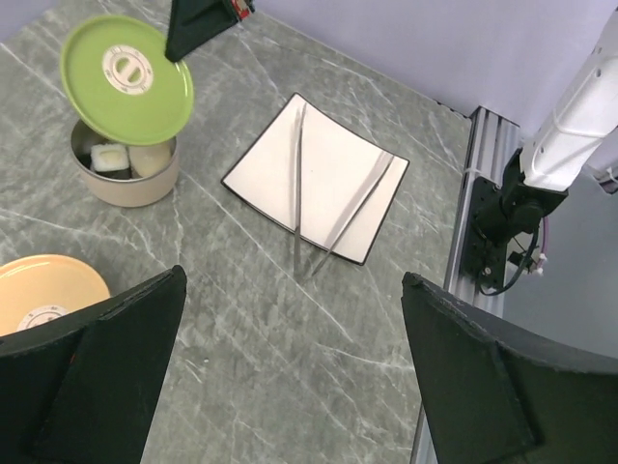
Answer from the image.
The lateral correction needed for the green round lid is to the left.
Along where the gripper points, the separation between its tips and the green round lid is 23.9 cm.
